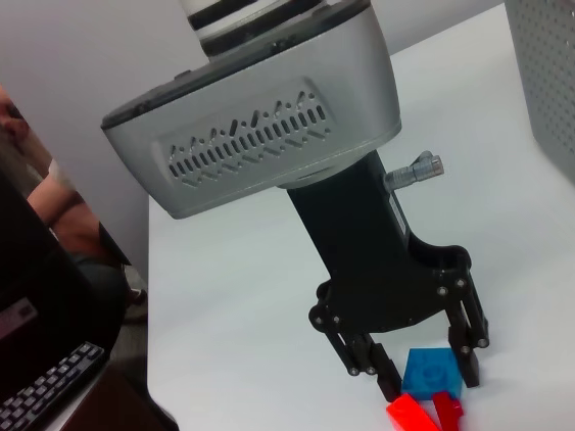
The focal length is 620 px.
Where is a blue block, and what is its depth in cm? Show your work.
Location: (433, 373)
Edges: (404, 375), (459, 373)
Apparent span = sqrt((459 - 404)^2 + (375 - 373)^2) = 55 px
Real span: about 3.2 cm
Depth = focal length * real span / apparent span = 620 * 3.2 / 55 = 36.1 cm
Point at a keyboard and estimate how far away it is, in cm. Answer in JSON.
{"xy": [35, 403], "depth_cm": 78.9}
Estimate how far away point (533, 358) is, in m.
0.353
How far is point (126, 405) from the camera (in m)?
0.880
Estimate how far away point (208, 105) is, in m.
0.212
